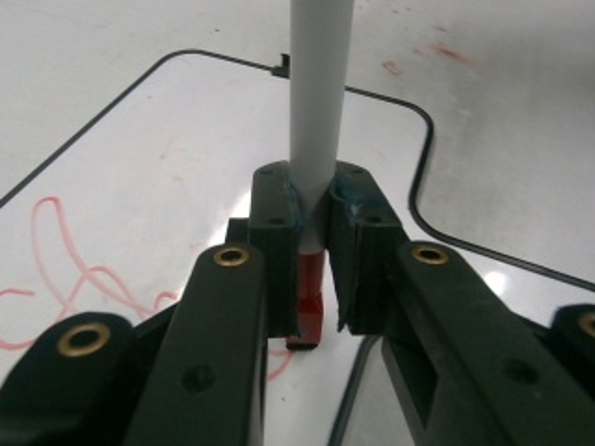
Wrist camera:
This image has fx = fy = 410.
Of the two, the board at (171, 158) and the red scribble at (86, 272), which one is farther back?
board

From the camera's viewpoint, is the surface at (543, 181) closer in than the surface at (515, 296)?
No

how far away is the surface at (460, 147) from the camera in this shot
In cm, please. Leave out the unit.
20.5

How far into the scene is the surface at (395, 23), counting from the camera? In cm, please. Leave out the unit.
28.4

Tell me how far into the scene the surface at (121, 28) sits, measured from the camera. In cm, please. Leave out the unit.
26.5

